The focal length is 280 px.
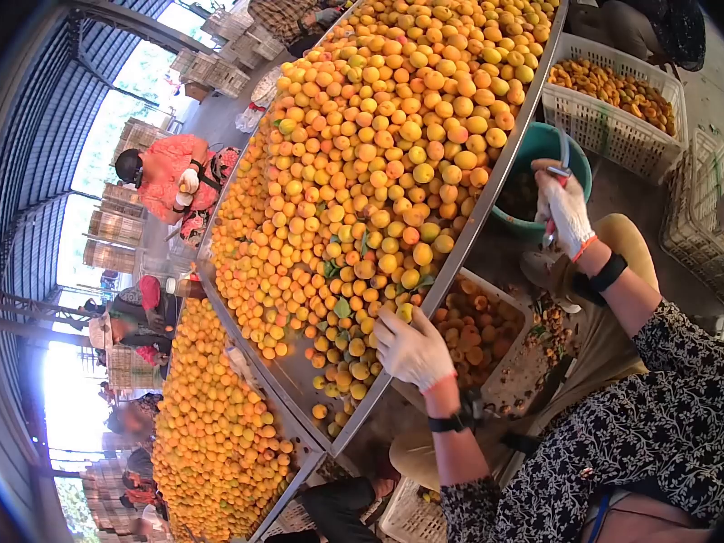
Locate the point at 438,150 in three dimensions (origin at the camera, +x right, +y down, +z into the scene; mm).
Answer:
(144, -233, 485)

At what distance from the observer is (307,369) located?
68.1 centimetres

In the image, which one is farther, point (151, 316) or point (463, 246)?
point (151, 316)

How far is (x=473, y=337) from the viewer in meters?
0.580

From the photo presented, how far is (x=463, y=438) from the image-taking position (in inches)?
12.82

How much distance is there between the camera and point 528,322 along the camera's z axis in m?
0.527

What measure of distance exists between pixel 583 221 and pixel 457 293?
392 millimetres

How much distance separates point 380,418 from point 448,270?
2.376ft

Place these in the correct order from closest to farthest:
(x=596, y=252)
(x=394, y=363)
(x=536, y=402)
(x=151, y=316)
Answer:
(x=596, y=252) < (x=394, y=363) < (x=536, y=402) < (x=151, y=316)

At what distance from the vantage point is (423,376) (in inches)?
14.99

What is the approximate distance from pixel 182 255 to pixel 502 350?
7.307ft

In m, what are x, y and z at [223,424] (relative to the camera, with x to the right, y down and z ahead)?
(-0.473, 0.509, 0.748)

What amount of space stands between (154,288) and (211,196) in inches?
22.79

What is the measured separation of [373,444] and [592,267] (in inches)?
38.06

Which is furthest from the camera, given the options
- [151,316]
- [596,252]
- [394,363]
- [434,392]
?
[151,316]

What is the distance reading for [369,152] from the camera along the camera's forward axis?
55.0 centimetres

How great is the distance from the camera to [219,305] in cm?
86.0

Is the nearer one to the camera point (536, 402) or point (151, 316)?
point (536, 402)

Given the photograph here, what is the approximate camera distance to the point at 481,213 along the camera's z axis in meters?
0.446

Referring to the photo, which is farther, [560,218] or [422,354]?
[422,354]

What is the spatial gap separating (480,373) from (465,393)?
8.52 inches

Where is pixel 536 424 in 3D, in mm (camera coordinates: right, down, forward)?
(305, 270, 364)

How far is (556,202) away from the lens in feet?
0.977
